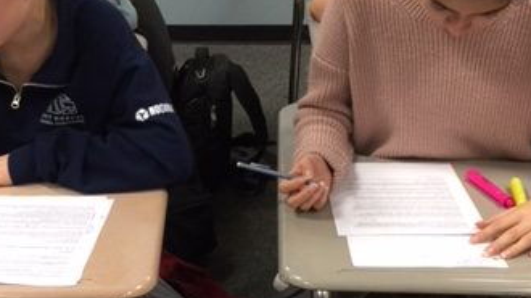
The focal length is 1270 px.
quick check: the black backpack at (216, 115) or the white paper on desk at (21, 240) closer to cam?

The white paper on desk

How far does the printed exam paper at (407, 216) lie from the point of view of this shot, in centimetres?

200.8 centimetres

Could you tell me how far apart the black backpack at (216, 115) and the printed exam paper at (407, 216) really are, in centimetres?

173.6 centimetres

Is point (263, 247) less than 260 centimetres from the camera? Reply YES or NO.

NO

